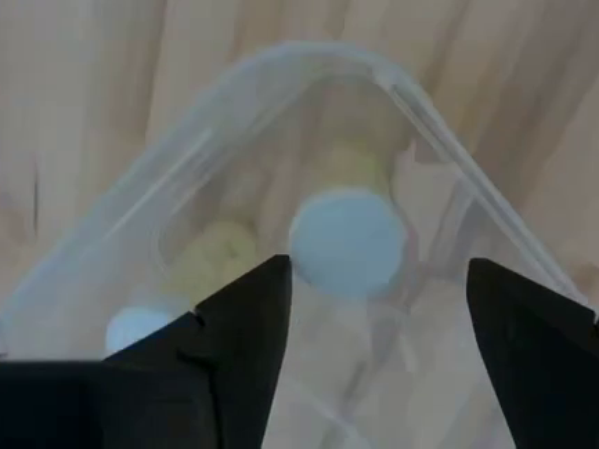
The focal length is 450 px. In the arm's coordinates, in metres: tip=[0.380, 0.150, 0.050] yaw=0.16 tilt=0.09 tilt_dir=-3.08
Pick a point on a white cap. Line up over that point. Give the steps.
White cap: pixel (346, 243)
Going straight down, the gripper lands at: (389, 283)
Offset right in the picture ≈ -0.010 m
Offset up in the picture ≈ 0.013 m
Picture right, in the arm's axes = (cos(yaw), sin(yaw)) = (cos(0.16), sin(0.16)) = (0.987, 0.159)
Picture up, in the arm's axes = (-sin(yaw), cos(yaw)) = (-0.159, 0.987)
Move = offset right × picture right + offset up × picture up = -0.010 × (0.987, 0.159) + 0.013 × (-0.159, 0.987) = (-0.012, 0.011) m
Target = tip + move = (0.380, 0.150) + (-0.012, 0.011) = (0.368, 0.161) m
Length of the move = √((-0.012)² + 0.011²) = 0.016 m
Lined up before the move (within 0.02 m)? 0.016 < 0.02, so yes
